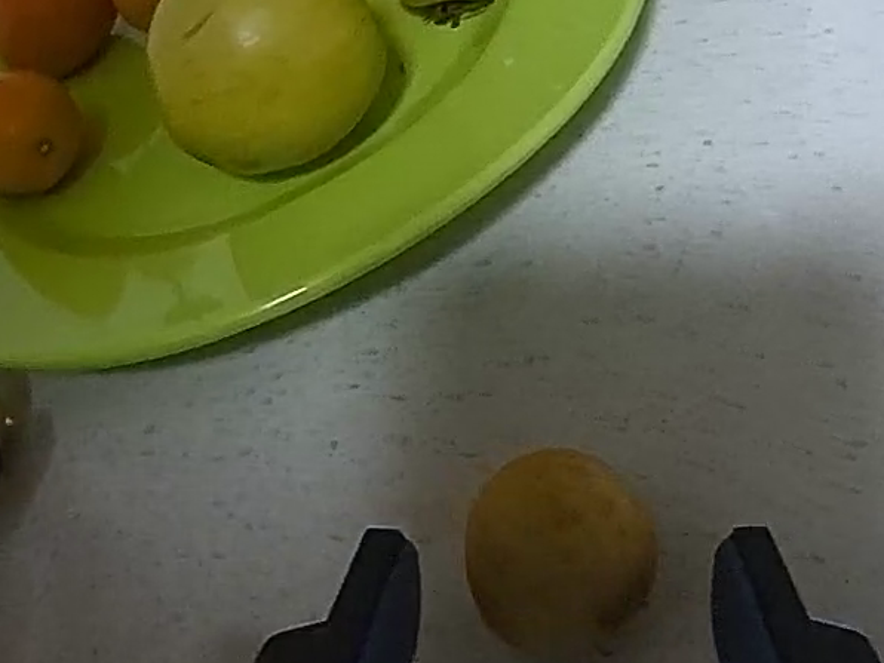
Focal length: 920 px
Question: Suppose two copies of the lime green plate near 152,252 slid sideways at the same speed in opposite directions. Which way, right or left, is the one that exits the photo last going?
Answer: right

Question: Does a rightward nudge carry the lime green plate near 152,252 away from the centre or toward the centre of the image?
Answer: toward the centre

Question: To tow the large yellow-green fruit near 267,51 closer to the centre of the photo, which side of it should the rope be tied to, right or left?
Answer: right

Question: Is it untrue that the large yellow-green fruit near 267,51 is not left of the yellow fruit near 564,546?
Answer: yes

